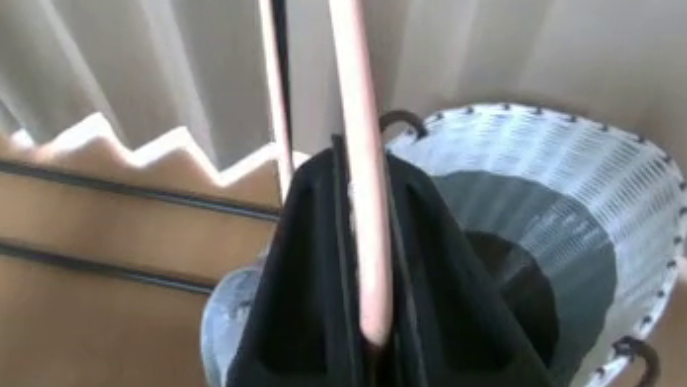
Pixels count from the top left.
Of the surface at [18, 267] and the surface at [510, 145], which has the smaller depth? The surface at [510, 145] is closer.
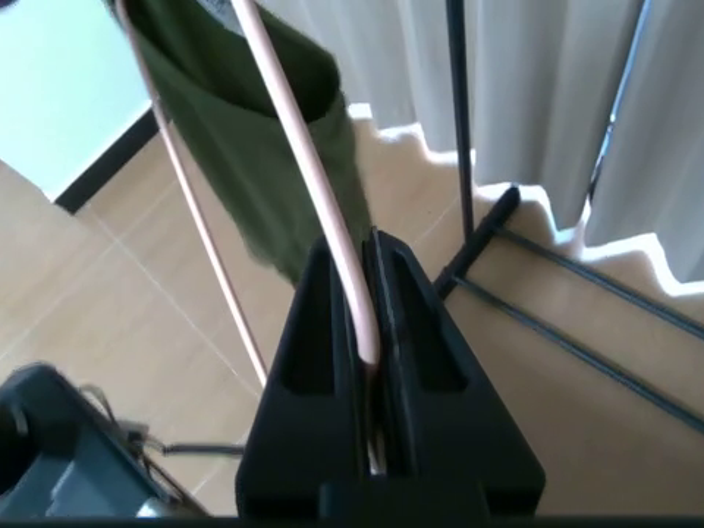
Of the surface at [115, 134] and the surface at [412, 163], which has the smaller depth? The surface at [412, 163] is closer.
